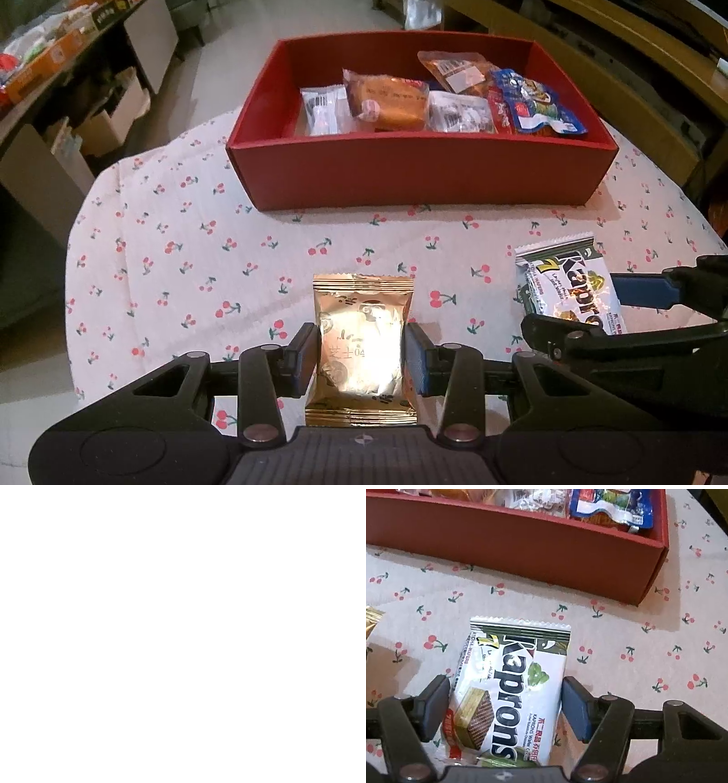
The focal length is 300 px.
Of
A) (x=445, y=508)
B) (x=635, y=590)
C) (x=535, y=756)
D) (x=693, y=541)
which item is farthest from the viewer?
(x=693, y=541)

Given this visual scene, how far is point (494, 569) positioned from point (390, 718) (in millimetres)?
192

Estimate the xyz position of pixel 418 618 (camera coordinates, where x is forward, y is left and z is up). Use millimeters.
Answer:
(226, 101, 13)

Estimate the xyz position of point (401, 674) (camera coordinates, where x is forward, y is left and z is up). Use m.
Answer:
(0.203, 0.105, -0.030)

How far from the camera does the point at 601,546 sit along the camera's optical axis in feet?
0.641

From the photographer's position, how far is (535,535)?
0.662ft

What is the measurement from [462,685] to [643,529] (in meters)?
0.176

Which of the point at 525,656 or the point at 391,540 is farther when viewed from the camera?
the point at 391,540

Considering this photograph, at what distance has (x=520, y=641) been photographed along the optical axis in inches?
5.93

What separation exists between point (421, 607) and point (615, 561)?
15.5cm

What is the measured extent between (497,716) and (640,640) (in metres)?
0.137

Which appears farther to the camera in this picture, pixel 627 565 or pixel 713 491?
pixel 713 491

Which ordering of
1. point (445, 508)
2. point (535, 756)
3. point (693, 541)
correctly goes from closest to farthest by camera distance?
point (535, 756), point (445, 508), point (693, 541)

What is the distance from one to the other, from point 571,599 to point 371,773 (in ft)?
0.681

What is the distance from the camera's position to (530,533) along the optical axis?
20.2 cm

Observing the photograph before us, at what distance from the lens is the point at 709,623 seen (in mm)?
238

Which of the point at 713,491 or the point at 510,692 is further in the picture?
the point at 713,491

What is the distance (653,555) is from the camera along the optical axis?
0.617ft

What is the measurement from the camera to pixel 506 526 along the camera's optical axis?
0.657 ft

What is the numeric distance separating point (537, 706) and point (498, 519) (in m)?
0.130

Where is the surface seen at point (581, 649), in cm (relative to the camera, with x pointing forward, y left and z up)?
(22.2, -2.5, -1.0)

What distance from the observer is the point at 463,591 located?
24.0cm

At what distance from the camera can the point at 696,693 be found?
209mm
